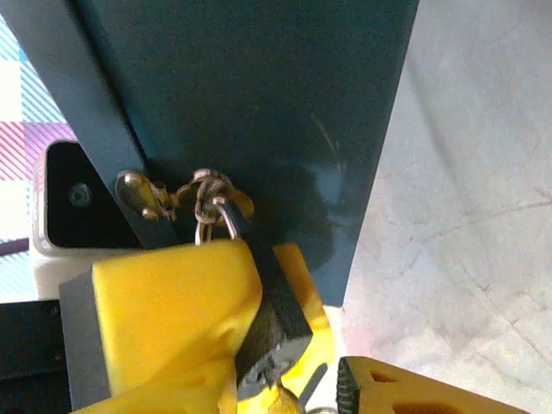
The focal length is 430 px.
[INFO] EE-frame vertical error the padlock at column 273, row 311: Up: 1.7 cm.
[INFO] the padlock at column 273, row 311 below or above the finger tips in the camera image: Above.
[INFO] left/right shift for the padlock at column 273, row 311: Left: 0.3 cm.
